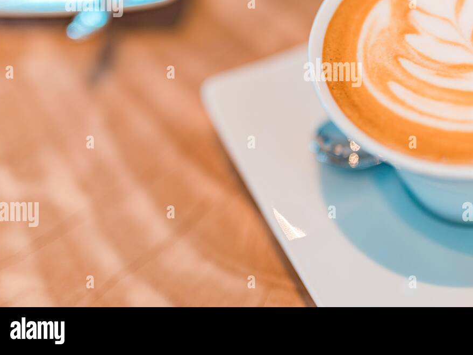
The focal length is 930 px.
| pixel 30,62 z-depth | 379 millimeters. |
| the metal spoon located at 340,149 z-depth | 317 millimeters. |
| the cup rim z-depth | 261 millimeters. |
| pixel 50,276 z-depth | 315 millimeters. |
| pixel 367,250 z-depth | 295 millimeters. |
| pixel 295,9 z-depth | 387 millimeters. |
